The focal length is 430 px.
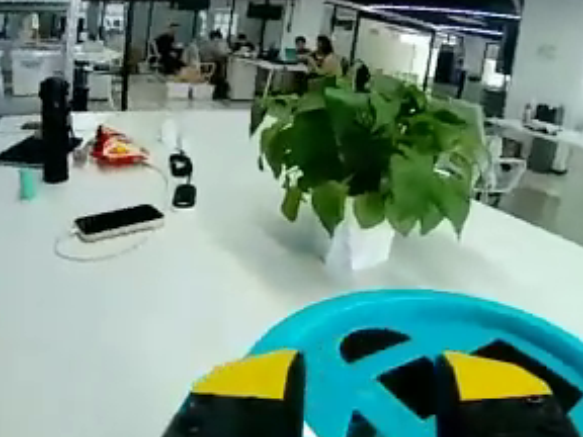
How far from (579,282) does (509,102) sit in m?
5.188

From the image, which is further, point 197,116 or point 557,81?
point 557,81

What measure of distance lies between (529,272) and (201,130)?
1.163m

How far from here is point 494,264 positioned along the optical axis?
73.3 centimetres

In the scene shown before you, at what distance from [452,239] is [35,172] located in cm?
97.1

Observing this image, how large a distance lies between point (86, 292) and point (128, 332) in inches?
4.17

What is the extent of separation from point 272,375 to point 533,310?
629mm

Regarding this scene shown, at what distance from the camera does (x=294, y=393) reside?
9.3cm

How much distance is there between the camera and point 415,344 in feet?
0.702

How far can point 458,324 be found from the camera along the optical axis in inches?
9.10

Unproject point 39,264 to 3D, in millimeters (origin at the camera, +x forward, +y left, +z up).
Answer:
(571, 390, -81)

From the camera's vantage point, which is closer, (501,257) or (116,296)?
(116,296)

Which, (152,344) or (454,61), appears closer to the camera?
(152,344)

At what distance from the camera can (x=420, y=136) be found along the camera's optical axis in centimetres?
57.5

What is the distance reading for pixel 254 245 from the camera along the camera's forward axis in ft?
2.386

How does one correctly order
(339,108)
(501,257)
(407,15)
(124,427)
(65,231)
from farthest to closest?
(407,15)
(501,257)
(65,231)
(339,108)
(124,427)

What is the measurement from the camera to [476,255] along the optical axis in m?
0.765

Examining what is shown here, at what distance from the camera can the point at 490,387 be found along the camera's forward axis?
0.282 ft

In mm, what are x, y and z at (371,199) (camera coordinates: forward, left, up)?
(565, -108, 25)

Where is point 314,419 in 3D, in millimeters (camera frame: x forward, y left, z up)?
(162, -7, -84)

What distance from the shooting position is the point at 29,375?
0.376 m

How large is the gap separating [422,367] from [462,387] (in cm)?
11.8

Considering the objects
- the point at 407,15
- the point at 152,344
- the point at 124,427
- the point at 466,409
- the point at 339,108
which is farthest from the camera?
the point at 407,15
